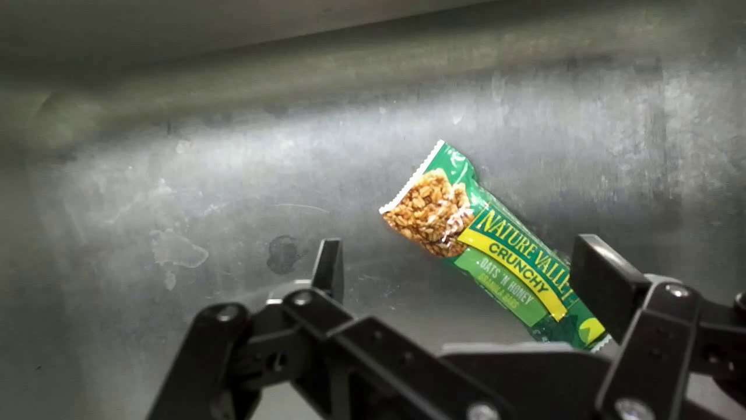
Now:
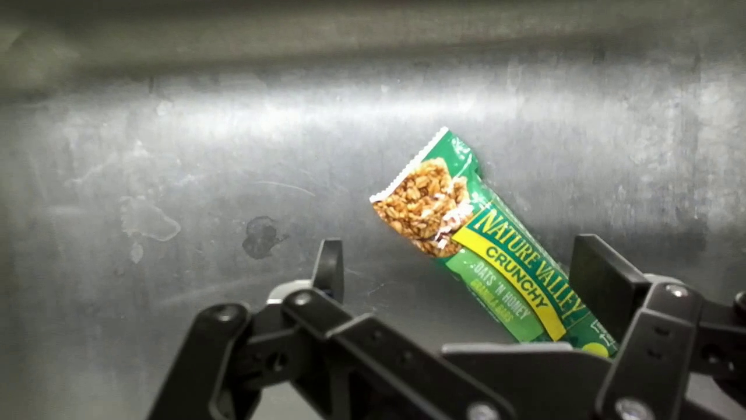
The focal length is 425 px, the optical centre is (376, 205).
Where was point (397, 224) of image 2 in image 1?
[407, 231]
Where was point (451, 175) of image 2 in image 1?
[450, 182]
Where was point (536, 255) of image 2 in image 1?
[533, 246]
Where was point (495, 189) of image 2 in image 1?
[491, 190]
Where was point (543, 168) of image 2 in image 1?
[532, 167]
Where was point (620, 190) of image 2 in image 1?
[602, 180]
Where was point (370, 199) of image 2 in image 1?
[380, 211]
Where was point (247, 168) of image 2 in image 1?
[264, 194]
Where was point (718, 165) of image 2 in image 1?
[686, 151]
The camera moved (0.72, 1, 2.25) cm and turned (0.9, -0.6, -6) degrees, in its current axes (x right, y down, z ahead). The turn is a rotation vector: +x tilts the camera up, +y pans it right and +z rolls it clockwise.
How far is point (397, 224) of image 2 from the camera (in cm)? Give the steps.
Same point in image 1: (407, 231)
Lens distortion: small
Corrected for the turn = (407, 231) rotated by (-0.9, 0.6, 6) degrees = (408, 241)
Parallax in y = 241 - 224 = 17 px
Pixels from centre = 241 - 205 = 36 px
Depth = (focal length * move down - pixels from centre * move ahead) / parallax = (425 * 1 - 36 * 2.25) / 17 = (425 - 81) / 17 = 344 / 17 = 20.2 cm
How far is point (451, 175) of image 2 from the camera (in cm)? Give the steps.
Same point in image 1: (450, 182)
Lens distortion: small
Corrected for the turn = (450, 182) rotated by (-0.9, 0.6, 6) degrees = (456, 197)
Parallax in y = 197 - 175 = 22 px
Pixels from centre = 197 - 205 = -8 px
Depth = (focal length * move down - pixels from centre * move ahead) / parallax = (425 * 1 - (-8) * 2.25) / 22 = (425 - (-18)) / 22 = 443 / 22 = 20.1 cm
